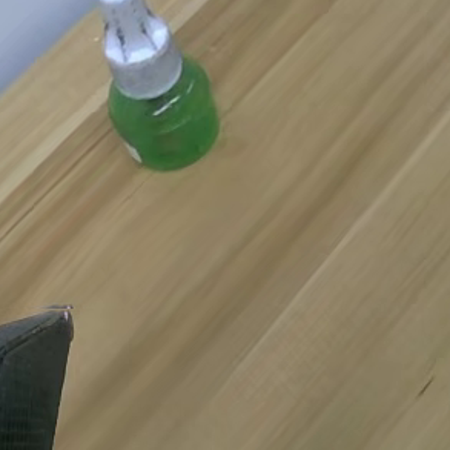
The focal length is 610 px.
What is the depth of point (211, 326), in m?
0.234
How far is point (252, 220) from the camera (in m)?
0.248
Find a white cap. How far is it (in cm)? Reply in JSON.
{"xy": [143, 57], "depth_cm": 21.7}
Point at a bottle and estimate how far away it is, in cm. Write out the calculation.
Location: (160, 99)
Opposite edges: (112, 82), (194, 62)
Span in the image = sqrt((194 - 112)**2 + (82 - 62)**2) = 84 px
True span ~ 3.4 cm
Depth = focal length * true span / span in the image = 610 * 3.4 / 84 = 24.7 cm
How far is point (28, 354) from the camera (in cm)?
8.3
